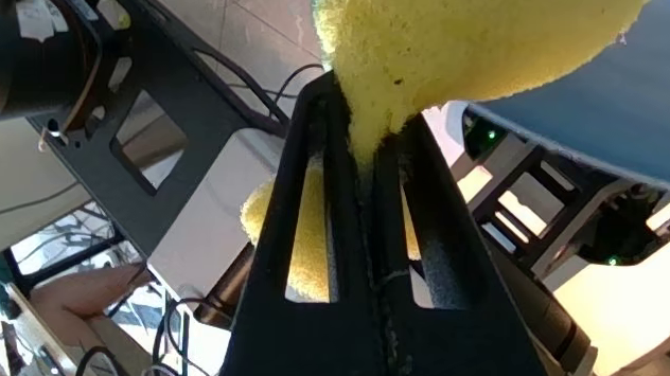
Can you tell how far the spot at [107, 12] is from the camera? about 18 inches
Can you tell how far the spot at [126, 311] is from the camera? about 87 inches
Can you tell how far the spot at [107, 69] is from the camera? about 18 inches
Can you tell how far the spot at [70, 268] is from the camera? about 86 inches
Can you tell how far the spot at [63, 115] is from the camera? about 19 inches
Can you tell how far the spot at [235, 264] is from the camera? about 18 inches
